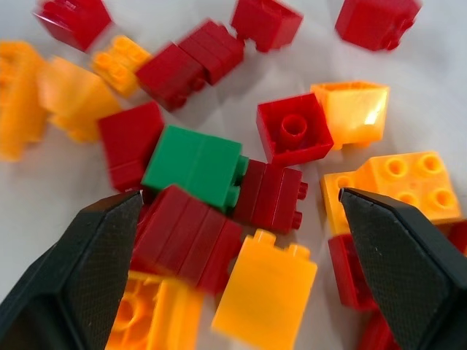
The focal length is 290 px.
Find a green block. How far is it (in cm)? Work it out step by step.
Position in the image: (206, 164)
Opposite edges: (153, 153), (240, 178)
Size in pixels = √((240 - 153)² + (178 - 153)²) = 91 px
Physical size ≈ 4.2 cm
Depth = focal length · physical size / size in pixels = 290 · 4.2 / 91 = 13.4 cm
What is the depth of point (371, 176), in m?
0.127
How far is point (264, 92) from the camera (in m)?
0.174
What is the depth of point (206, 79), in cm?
17.2
